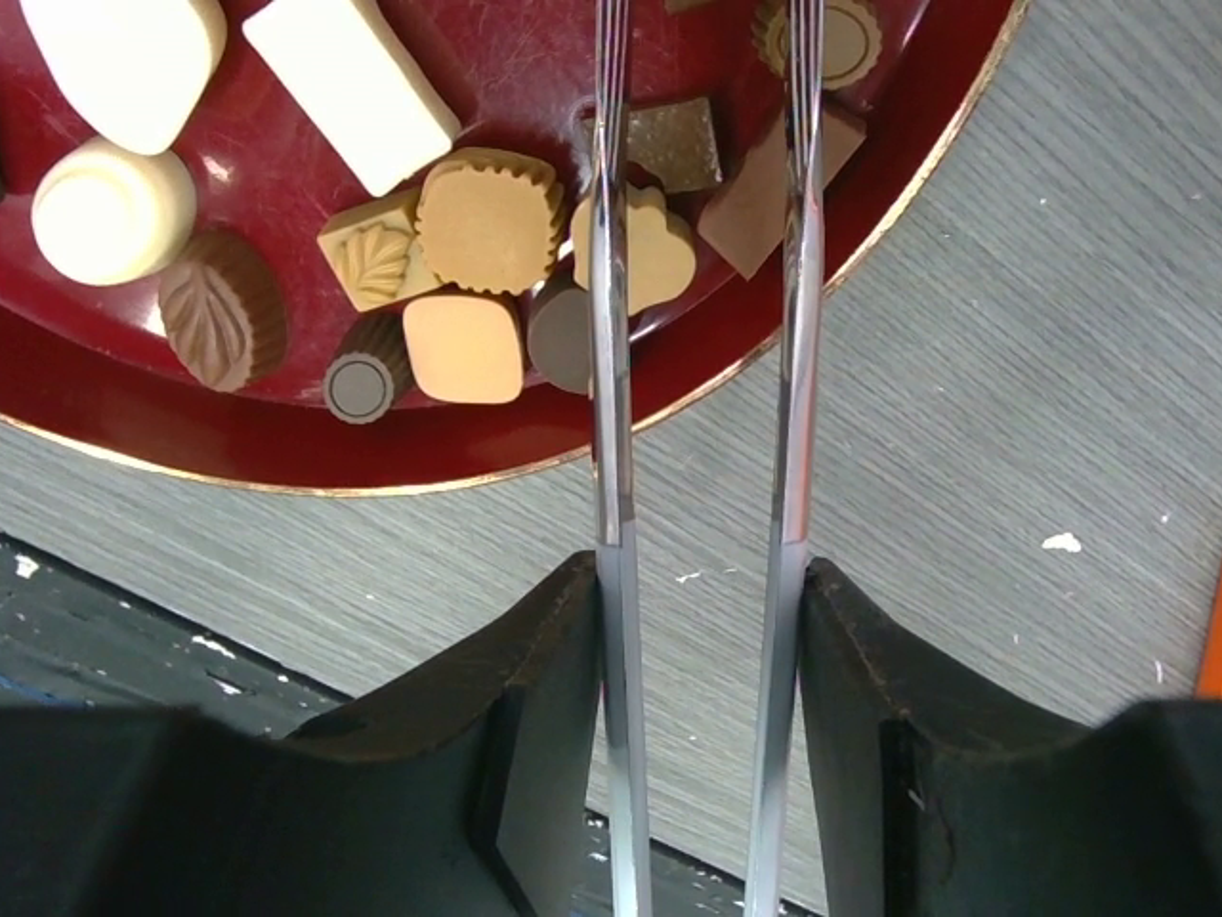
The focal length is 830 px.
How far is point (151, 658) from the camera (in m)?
0.272
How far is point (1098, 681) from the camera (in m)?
0.261
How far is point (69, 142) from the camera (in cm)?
17.7
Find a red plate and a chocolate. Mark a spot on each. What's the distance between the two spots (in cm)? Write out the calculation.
Red plate: at (41, 348), depth ≈ 19.9 cm
Chocolate: at (220, 297), depth ≈ 18.1 cm
Difference in the image plane ≈ 5.6 cm
Depth difference = 19.9 − 18.1 = 1.8 cm
Distance = √(difference in the image plane² + depth difference²) = √(5.6² + 1.8²) = 5.9 cm
